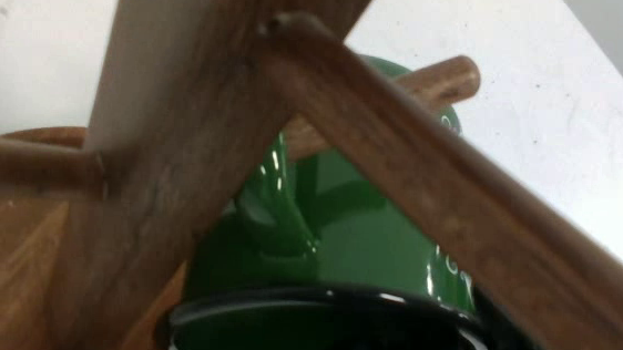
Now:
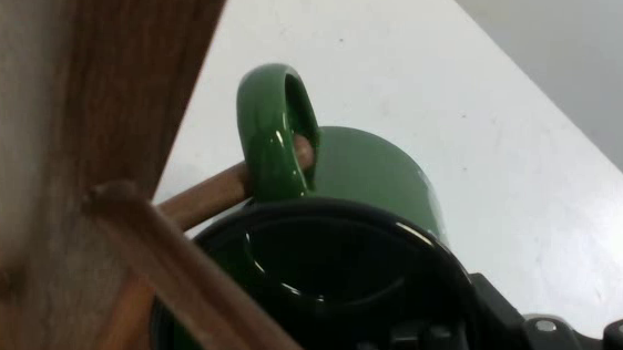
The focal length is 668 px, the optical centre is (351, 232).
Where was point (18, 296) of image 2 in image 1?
[114, 191]
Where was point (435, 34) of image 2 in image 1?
out of view
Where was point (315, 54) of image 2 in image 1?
[389, 4]
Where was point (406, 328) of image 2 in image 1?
moved
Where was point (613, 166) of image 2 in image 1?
out of view
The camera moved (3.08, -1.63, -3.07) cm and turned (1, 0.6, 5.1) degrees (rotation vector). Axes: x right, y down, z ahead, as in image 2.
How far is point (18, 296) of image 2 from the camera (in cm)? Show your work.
Same point in image 1: (114, 191)
Lens distortion: small
With the camera's turn undone = (114, 191) rotated by (-1, -0.6, -5.1) degrees = (104, 224)
Shift in x = 104 - 18 = 86 px
Pixels from centre = 104 - 351 = -247 px
Depth = (focal length × move right - pixels from centre × move ahead) / shift = (668 × 3.08 - (-247) × (-3.07)) / 86 = (2057.44 - 758.29) / 86 = 1299.15 / 86 = 15.1 cm
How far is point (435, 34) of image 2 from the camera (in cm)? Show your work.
Same point in image 1: out of view, so can't triangulate
Depth by eye ≈ 51.9 cm
